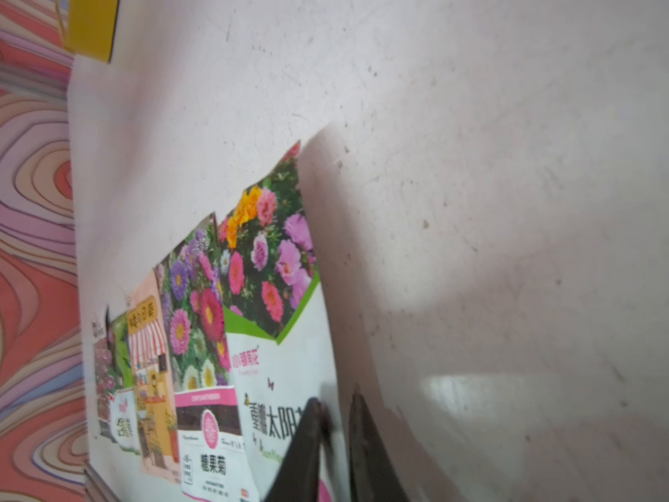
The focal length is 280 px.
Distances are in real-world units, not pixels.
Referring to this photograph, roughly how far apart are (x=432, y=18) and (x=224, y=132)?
0.437 feet

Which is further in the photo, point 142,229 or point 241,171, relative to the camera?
point 142,229

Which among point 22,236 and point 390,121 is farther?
point 22,236

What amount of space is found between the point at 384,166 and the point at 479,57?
0.132ft

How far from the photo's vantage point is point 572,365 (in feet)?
0.23

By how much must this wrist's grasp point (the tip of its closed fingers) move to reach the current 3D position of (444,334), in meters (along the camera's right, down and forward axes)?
(0.034, -0.025, -0.004)

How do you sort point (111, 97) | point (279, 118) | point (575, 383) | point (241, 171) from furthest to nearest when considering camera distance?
1. point (111, 97)
2. point (241, 171)
3. point (279, 118)
4. point (575, 383)

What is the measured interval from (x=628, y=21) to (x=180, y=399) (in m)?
0.30

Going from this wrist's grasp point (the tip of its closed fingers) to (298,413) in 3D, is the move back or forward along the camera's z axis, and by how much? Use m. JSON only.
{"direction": "forward", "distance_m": 0.026}

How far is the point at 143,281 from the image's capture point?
11.22 inches

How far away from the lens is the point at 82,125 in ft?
1.68

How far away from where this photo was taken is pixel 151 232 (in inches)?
10.71

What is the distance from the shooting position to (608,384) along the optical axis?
0.07m

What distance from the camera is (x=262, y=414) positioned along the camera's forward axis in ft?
0.47

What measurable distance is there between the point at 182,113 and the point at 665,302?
0.898ft

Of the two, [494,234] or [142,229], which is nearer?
[494,234]

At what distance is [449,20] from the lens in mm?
88

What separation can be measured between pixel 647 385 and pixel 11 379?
2.664 ft

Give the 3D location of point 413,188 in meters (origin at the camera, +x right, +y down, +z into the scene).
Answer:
(0.027, -0.020, 0.095)

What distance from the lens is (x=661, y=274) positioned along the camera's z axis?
0.06m

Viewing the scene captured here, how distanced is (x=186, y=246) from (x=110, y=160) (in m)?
0.27

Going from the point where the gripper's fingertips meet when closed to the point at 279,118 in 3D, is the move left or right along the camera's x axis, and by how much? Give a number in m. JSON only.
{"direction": "left", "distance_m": 0.030}

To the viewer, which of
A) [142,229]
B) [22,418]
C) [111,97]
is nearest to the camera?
[142,229]

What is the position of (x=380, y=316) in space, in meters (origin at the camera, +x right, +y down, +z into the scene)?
(0.017, 0.023, 0.106)

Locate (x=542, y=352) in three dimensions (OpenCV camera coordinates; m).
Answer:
(0.056, 0.025, 0.074)

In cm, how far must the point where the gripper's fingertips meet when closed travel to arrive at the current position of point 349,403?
2.4

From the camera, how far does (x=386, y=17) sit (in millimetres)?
102
